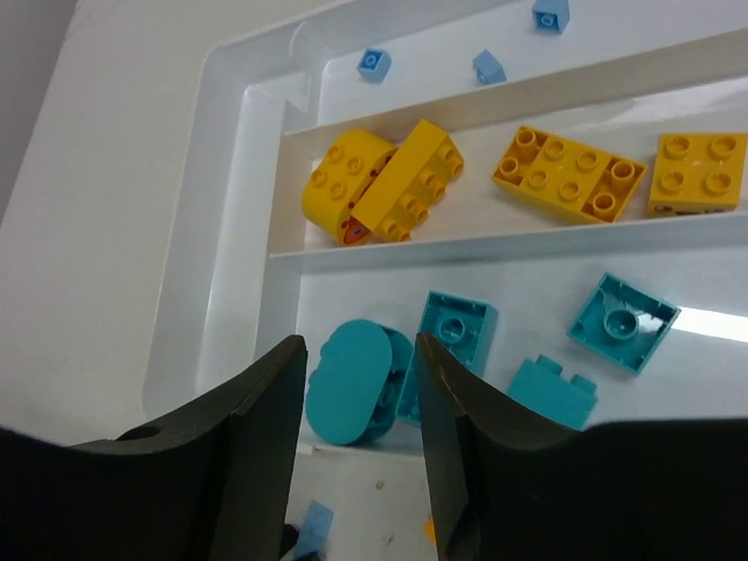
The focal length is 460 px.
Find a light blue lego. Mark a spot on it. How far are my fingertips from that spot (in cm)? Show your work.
Where the fingertips would meet: at (360, 343), depth ≈ 14.9 cm
Light blue lego: at (622, 321), depth ≈ 19.0 cm
Ahead = object depth − fingertip depth = 19.0 − 14.9 = 4.1 cm
Right of the fingertips ≈ 10.7 cm
Down from the fingertips ≈ -0.3 cm
Straight-line distance = √(ahead² + right² + down²) = √(4.1² + 10.7² + (-0.3)²) = 11.5 cm
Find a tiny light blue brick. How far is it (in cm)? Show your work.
Position in the image: (552, 16)
Edges: (533, 16), (569, 16)
Size in pixels = 569 − 533 = 36 px
Actual size ≈ 1.9 cm
Distance = focal length × actual size ÷ size in pixels = 460 × 1.9 ÷ 36 = 24.3 cm
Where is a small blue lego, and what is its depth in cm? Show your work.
Position in the image: (375, 63)
Edges: (367, 81), (381, 50)
Size in pixels = √((381 − 367)² + (81 − 50)²) = 34 px
Actual size ≈ 2.1 cm
Distance = focal length × actual size ÷ size in pixels = 460 × 2.1 ÷ 34 = 28.4 cm
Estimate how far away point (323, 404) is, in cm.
23.1
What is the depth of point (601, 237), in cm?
20.2
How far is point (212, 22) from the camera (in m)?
0.417
